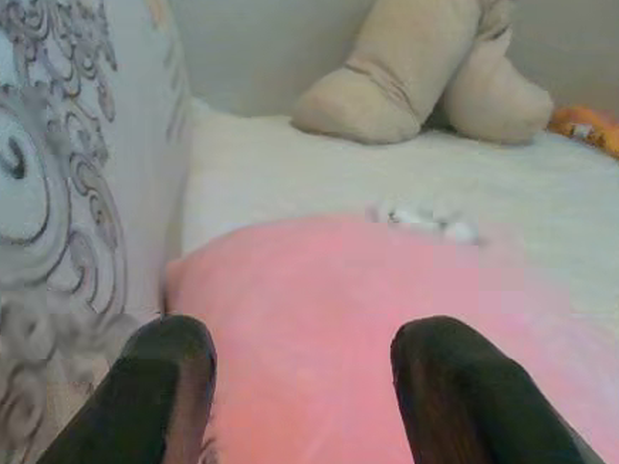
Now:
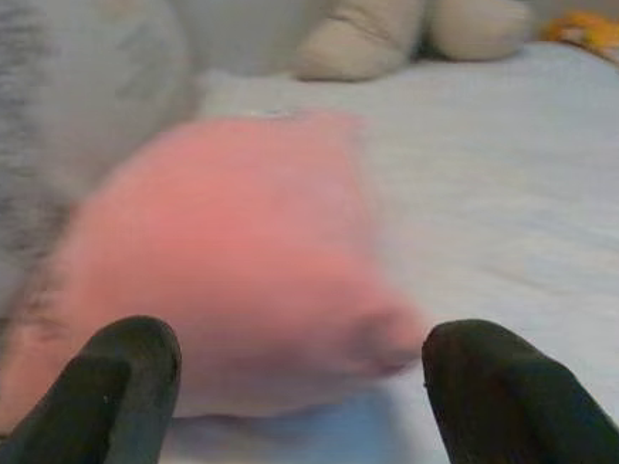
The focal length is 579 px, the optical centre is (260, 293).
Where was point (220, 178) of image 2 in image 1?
hidden
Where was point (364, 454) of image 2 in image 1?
out of view
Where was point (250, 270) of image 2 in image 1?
out of view
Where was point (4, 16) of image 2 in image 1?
out of view
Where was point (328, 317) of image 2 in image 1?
out of view
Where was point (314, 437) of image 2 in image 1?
out of view
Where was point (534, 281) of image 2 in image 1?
out of view
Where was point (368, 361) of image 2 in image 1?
out of view
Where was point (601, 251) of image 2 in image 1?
out of view
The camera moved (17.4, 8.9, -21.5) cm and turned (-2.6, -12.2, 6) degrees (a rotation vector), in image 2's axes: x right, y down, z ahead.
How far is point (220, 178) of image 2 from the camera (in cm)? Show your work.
Match in image 1: hidden, so can't triangulate
Depth by eye: about 41.1 cm
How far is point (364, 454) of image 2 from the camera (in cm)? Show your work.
Match in image 1: out of view, so can't triangulate
Depth by eye: about 37.0 cm
